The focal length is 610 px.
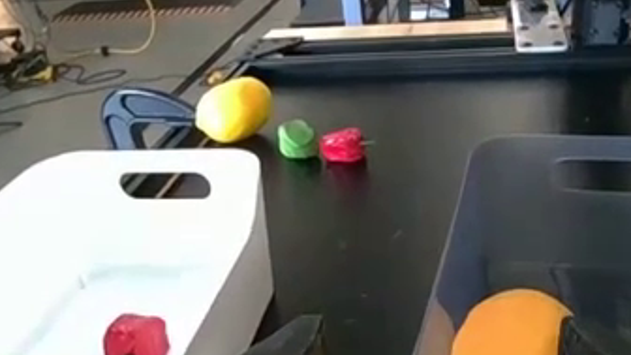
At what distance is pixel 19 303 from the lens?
352 millimetres

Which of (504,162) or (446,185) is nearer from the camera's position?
(504,162)

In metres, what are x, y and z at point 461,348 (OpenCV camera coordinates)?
(0.057, 0.066, 0.226)

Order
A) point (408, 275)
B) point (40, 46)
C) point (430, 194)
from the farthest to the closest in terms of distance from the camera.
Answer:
point (40, 46)
point (430, 194)
point (408, 275)

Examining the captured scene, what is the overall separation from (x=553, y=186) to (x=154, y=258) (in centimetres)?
23.6

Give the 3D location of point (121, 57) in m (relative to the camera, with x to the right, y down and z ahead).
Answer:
(-1.077, -0.664, 3.692)

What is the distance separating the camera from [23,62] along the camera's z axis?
3771 millimetres

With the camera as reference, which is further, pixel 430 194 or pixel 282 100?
pixel 282 100

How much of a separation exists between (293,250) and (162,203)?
86 mm

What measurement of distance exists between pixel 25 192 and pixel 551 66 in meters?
0.466

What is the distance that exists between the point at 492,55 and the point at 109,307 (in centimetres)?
42.5

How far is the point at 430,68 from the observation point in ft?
2.041

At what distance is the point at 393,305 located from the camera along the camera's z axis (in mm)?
335

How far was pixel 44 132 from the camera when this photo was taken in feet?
9.845

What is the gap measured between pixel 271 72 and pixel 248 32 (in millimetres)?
3187

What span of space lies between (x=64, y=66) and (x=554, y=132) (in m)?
3.622

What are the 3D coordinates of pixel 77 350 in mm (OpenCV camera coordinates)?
(-128, 95, 341)

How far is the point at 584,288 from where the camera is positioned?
0.316 meters

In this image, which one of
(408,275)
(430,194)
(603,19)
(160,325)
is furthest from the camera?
(603,19)

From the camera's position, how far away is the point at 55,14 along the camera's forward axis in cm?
459.2

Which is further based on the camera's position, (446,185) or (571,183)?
(446,185)

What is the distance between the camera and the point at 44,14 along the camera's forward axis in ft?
14.600

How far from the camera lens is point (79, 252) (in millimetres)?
389
